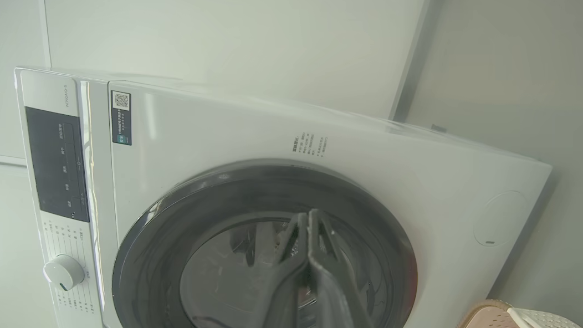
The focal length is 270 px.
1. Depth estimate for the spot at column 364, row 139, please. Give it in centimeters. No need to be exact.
Estimated at 36 centimeters.
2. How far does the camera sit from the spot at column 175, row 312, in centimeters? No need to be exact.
42 centimeters from the camera.
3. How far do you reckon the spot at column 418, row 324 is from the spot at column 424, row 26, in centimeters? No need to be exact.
82 centimeters
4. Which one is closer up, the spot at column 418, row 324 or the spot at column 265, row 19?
The spot at column 418, row 324, by the look of it.
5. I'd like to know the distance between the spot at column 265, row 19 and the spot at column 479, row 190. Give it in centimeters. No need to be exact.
Just about 70 centimeters.
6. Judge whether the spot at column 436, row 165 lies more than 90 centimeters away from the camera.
Nope
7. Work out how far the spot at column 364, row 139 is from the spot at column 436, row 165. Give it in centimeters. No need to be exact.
Straight line: 12 centimeters.
